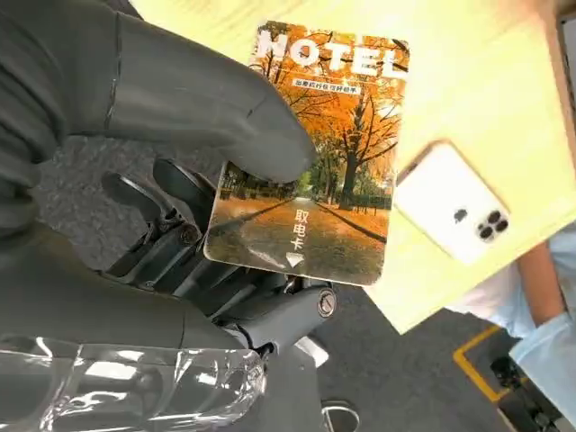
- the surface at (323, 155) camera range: 12cm
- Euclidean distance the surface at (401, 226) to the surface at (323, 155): 34cm
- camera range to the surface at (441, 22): 34cm
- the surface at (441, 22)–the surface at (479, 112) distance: 10cm
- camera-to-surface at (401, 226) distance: 43cm
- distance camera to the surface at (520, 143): 41cm
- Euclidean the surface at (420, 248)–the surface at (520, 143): 16cm
